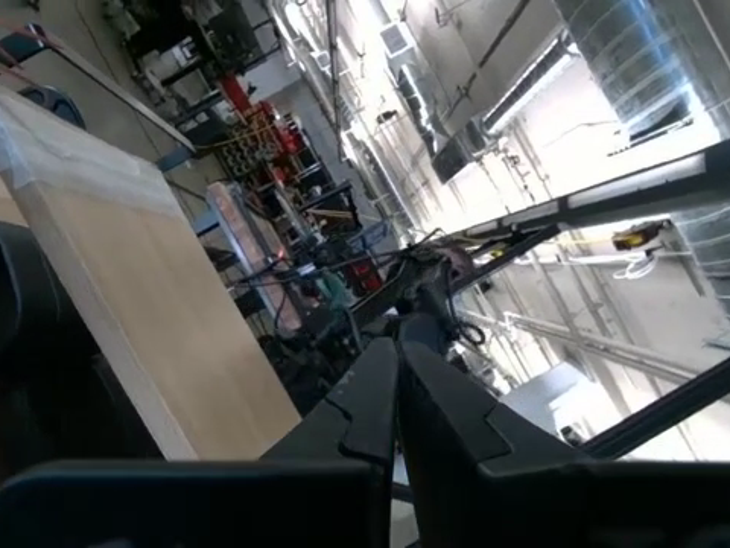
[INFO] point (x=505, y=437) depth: 64 mm
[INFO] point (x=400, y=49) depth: 5547 mm
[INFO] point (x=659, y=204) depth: 2276 mm
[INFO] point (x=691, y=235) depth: 2774 mm
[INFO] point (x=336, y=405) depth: 72 mm
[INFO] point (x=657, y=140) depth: 2699 mm
